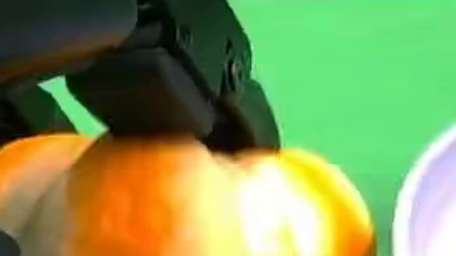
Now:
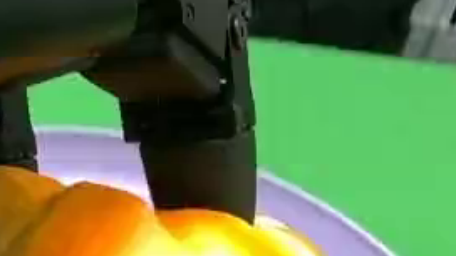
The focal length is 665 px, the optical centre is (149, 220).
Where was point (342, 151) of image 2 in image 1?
out of view
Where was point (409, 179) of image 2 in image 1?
out of view
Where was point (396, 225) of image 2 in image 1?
out of view
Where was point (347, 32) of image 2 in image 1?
out of view
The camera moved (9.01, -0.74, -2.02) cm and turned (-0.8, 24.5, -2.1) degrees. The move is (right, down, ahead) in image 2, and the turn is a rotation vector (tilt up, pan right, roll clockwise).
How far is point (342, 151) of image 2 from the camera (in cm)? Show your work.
In image 1: out of view, so can't triangulate
Depth by eye ~ 35.1 cm
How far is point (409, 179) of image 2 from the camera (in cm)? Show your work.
In image 1: out of view, so can't triangulate
Depth by eye ~ 33.2 cm
